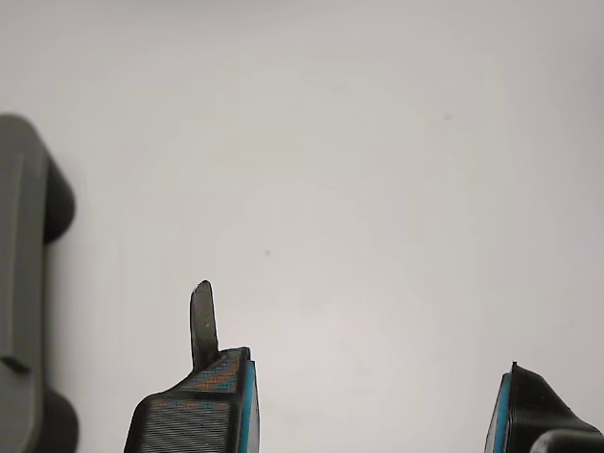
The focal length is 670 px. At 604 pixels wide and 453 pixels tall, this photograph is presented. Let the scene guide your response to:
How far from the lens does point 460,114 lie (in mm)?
341

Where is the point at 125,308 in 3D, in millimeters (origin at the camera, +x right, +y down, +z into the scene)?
(-83, 38, 300)

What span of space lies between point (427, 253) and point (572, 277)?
0.245 ft

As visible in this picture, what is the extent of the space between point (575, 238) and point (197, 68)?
0.739 ft

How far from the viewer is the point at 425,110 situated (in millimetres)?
343

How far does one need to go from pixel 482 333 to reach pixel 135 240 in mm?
171

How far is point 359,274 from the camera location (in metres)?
0.303

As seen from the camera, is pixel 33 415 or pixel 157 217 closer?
pixel 33 415

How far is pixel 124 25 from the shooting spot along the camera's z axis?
0.382 metres

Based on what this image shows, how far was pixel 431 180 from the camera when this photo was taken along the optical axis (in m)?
0.323

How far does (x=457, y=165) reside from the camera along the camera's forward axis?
1.072ft

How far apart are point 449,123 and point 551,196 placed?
0.067 metres

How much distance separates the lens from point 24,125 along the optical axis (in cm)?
28.0

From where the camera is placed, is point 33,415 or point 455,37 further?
point 455,37

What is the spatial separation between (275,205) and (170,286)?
6.4 cm

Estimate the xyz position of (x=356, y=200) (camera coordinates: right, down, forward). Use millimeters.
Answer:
(26, -13, 320)

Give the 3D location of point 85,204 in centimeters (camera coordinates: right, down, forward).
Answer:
(-11.2, -1.2, 32.6)

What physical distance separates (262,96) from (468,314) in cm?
15.8

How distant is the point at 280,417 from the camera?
275 millimetres

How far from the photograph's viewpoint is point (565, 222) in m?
0.310
